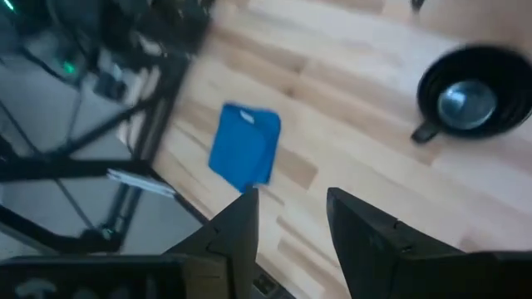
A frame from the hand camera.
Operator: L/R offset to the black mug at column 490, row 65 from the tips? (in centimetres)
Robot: Around 25.6 centimetres right.
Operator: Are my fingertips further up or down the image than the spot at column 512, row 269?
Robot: In the image, the fingertips appear further up.
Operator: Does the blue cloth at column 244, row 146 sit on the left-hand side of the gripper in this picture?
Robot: yes
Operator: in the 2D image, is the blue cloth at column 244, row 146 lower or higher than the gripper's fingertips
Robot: In the 2D image, the blue cloth at column 244, row 146 appears higher than the gripper's fingertips.
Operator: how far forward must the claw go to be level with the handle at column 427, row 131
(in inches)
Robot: About 9.2 inches.
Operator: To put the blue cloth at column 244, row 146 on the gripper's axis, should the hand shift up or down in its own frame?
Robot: It's down.
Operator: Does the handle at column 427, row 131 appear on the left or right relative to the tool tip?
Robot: Confirmed: right.
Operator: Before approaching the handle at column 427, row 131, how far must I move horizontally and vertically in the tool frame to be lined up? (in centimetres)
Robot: Move 19.3 centimetres right and 4.0 centimetres down.
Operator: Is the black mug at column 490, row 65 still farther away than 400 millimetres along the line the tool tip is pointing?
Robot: no
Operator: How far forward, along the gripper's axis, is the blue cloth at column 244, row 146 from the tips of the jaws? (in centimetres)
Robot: Estimated 42.2 centimetres.
